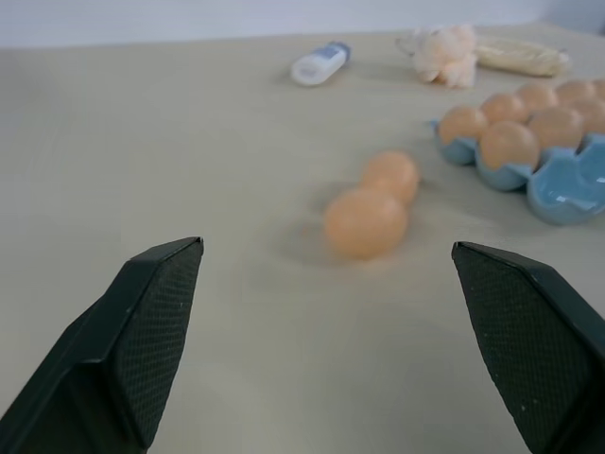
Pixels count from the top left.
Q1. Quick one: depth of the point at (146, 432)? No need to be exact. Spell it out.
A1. seven centimetres

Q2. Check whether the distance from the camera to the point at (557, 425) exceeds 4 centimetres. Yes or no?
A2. yes

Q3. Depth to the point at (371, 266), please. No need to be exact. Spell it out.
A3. twenty-one centimetres

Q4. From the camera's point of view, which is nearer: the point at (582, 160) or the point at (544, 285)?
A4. the point at (544, 285)

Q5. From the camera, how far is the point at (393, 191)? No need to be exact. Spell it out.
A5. twenty-three centimetres

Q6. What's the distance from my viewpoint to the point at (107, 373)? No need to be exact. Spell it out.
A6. six centimetres

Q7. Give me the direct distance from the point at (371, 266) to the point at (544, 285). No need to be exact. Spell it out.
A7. fourteen centimetres

